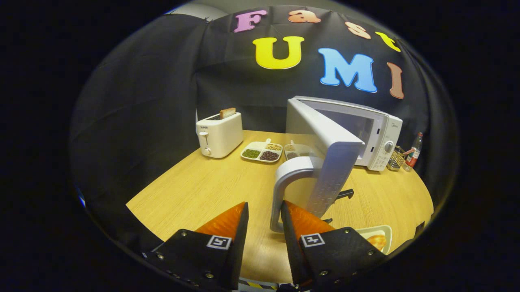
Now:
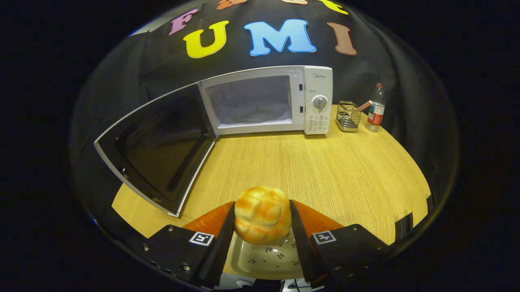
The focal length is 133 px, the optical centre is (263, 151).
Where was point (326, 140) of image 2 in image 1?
[379, 176]
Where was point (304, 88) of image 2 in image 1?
[380, 133]
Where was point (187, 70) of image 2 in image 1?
[252, 77]
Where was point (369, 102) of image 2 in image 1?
[413, 148]
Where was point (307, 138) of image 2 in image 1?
[368, 173]
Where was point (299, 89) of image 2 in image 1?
[376, 132]
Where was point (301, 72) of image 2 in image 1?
[382, 119]
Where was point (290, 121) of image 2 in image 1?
[360, 158]
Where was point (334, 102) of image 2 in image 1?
hidden
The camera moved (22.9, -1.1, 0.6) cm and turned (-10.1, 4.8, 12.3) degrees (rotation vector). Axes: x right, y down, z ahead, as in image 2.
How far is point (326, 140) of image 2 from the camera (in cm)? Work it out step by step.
Same point in image 1: (379, 176)
Lens distortion: too large to triangulate
Estimated depth ≈ 37.6 cm
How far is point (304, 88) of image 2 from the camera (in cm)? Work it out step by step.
Same point in image 1: (380, 133)
Lens distortion: too large to triangulate
Estimated depth ≈ 30.3 cm
